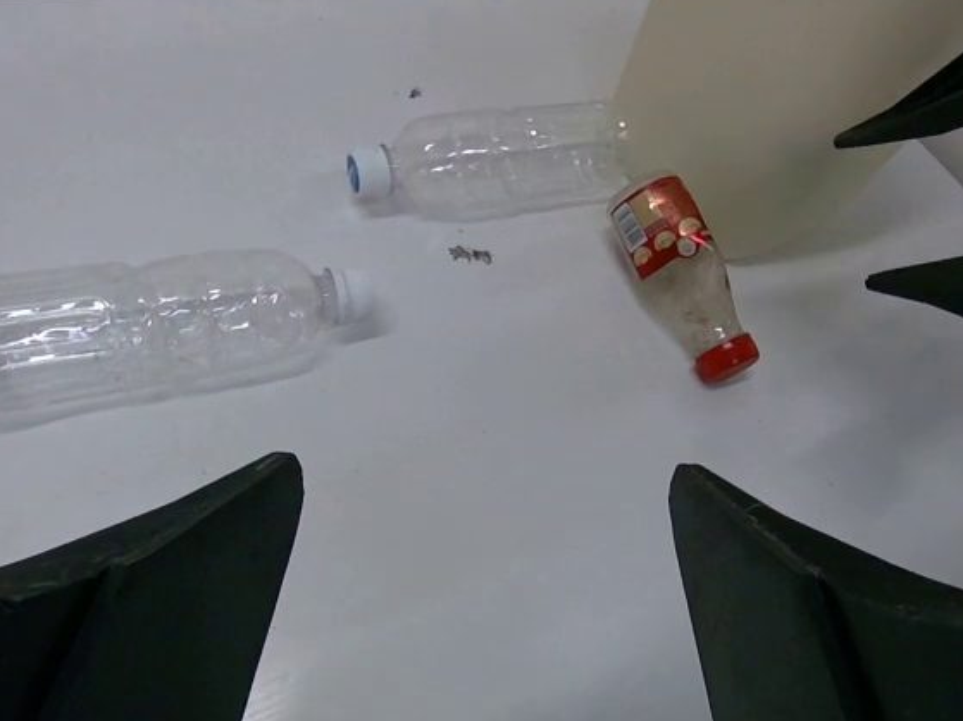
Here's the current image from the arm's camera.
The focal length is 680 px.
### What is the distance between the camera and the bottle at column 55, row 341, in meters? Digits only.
0.324

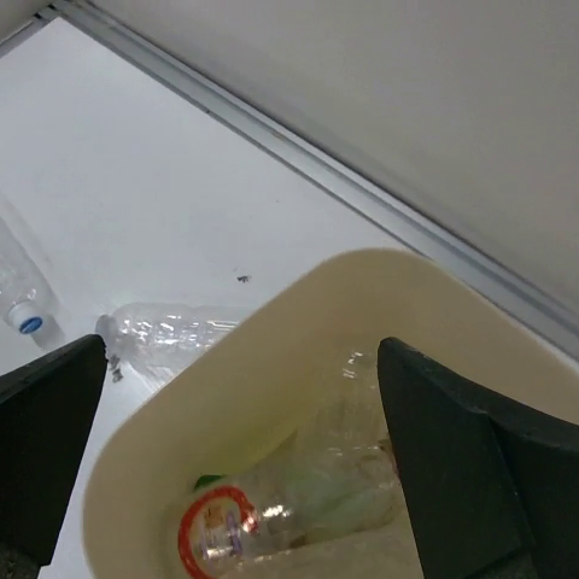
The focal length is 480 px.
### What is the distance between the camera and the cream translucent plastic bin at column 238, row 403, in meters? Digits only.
0.268

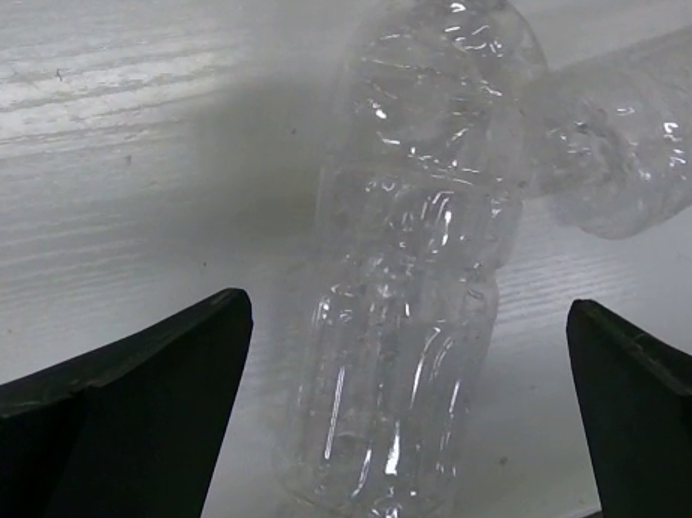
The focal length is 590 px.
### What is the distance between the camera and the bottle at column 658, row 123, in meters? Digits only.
0.208

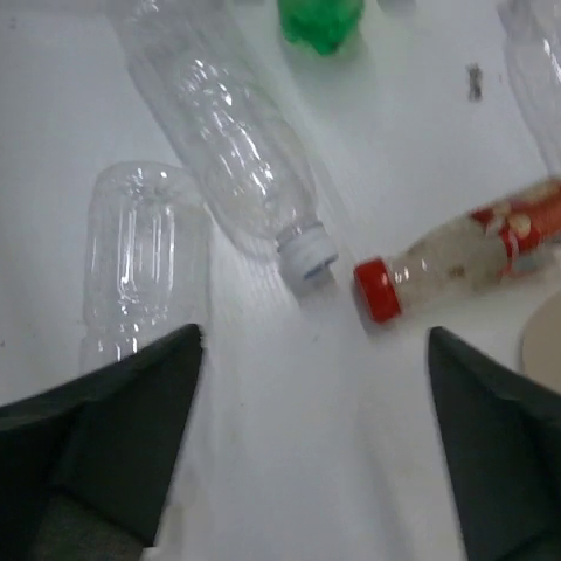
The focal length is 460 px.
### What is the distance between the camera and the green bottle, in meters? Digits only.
0.311

